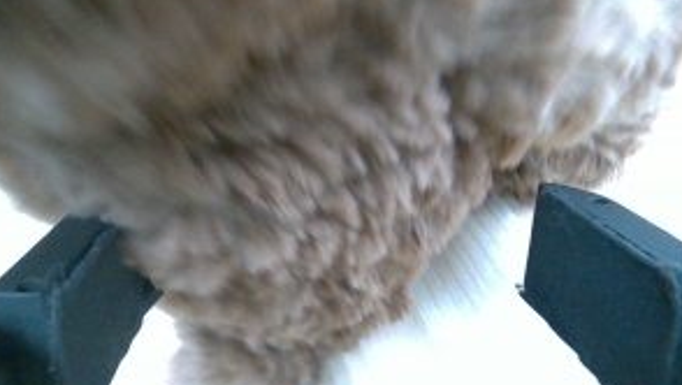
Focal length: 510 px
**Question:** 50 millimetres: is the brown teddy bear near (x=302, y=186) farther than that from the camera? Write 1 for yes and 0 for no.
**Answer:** 1

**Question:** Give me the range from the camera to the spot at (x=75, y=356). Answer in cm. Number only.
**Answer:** 6.6

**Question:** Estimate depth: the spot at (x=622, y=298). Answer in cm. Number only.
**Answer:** 7.9

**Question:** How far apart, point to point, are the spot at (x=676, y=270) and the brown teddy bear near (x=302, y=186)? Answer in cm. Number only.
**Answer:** 5.4

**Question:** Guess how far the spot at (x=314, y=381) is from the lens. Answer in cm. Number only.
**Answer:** 15.7

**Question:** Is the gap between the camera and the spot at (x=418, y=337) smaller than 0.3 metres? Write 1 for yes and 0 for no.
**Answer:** 1

